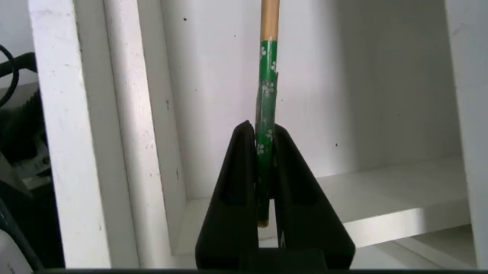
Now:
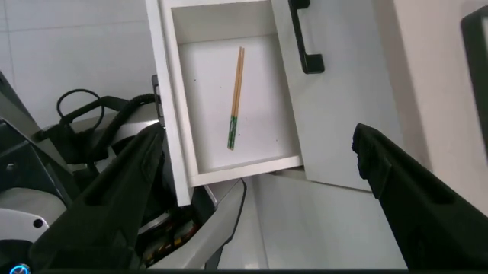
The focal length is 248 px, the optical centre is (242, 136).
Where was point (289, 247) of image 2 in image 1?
out of view
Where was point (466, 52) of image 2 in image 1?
out of view
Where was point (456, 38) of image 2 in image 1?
out of view
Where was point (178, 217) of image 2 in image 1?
hidden
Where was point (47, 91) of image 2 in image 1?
out of view
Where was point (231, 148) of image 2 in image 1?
hidden
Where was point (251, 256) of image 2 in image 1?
out of view
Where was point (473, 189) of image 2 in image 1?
out of view
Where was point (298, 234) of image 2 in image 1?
out of view
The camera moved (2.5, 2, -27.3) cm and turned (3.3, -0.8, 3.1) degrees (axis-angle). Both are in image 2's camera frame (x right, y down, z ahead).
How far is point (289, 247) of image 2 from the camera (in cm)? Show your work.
In image 1: out of view, so can't triangulate
Estimated depth ≈ 53.0 cm
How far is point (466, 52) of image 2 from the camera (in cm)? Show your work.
In image 1: out of view, so can't triangulate
Estimated depth ≈ 15.8 cm
